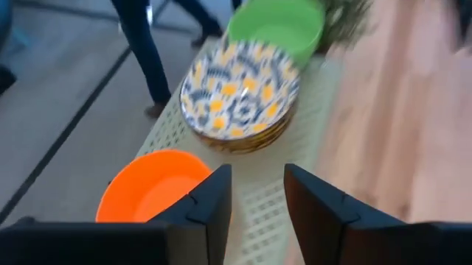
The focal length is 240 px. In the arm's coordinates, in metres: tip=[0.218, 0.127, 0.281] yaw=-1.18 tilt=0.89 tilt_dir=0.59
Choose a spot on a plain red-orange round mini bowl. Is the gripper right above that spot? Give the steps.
Plain red-orange round mini bowl: at (159, 177)
Where the gripper would land: (286, 227)
Error right in the picture ≈ -0.127 m
Error up in the picture ≈ 0.050 m
Picture right, in the arm's axes = (cos(yaw), sin(yaw)) = (cos(-1.18), sin(-1.18)) = (0.381, -0.925)
Picture up, in the arm's axes = (-sin(yaw), cos(yaw)) = (0.925, 0.381)
Move = error right × picture right + error up × picture up = -0.127 × (0.381, -0.925) + 0.050 × (0.925, 0.381) = (-0.002, 0.137) m
Goal = tip + move = (0.218, 0.127) + (-0.002, 0.137) = (0.216, 0.264) m
Length of the move = √((-0.002)² + 0.137²) = 0.137 m
Lined up (within 0.02 m)? 0.137 ≥ 0.02, so no
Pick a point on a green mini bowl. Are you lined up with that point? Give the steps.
Green mini bowl: at (282, 22)
Where the gripper would land: (286, 227)
Error right in the picture ≈ 0.025 m
Error up in the picture ≈ 0.266 m
Picture right, in the arm's axes = (cos(yaw), sin(yaw)) = (cos(-1.18), sin(-1.18)) = (0.381, -0.925)
Picture up, in the arm's axes = (-sin(yaw), cos(yaw)) = (0.925, 0.381)
Move = error right × picture right + error up × picture up = 0.025 × (0.381, -0.925) + 0.266 × (0.925, 0.381) = (0.256, 0.078) m
Goal = tip + move = (0.218, 0.127) + (0.256, 0.078) = (0.474, 0.205) m
Length of the move = √(0.256² + 0.078²) = 0.268 m
Lined up (within 0.02 m)? 0.268 ≥ 0.02, so no
